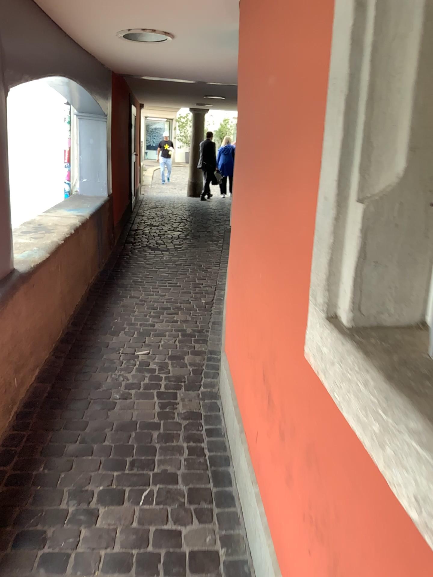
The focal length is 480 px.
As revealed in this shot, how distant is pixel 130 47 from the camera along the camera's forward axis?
3643 mm

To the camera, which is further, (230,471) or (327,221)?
(230,471)

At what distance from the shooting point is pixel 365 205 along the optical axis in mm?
938

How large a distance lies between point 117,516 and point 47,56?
8.24 ft

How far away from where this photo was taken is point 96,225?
4520 mm

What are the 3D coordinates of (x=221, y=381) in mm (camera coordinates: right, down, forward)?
(29, 529, 2570)

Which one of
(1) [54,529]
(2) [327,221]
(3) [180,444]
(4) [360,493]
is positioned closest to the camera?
(4) [360,493]

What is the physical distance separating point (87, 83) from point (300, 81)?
3177 mm

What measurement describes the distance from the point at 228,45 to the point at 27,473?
10.2ft

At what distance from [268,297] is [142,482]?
906mm

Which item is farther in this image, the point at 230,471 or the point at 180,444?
the point at 180,444

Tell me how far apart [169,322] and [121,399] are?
1.11 meters

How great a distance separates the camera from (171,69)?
4688mm

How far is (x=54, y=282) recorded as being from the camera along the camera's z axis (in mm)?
2893

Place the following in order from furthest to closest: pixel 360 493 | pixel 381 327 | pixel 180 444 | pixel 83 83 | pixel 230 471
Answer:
1. pixel 83 83
2. pixel 180 444
3. pixel 230 471
4. pixel 381 327
5. pixel 360 493

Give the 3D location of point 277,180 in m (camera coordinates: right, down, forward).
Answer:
(0.19, -0.32, 1.49)

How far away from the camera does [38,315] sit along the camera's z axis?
2518 mm

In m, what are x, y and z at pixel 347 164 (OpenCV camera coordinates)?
(0.26, -0.24, 0.96)

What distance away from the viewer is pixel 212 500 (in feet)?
5.88

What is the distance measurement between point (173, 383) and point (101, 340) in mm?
716

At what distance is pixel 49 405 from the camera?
2.32 meters

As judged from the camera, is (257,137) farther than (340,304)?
Yes

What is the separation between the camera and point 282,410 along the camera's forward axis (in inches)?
52.1
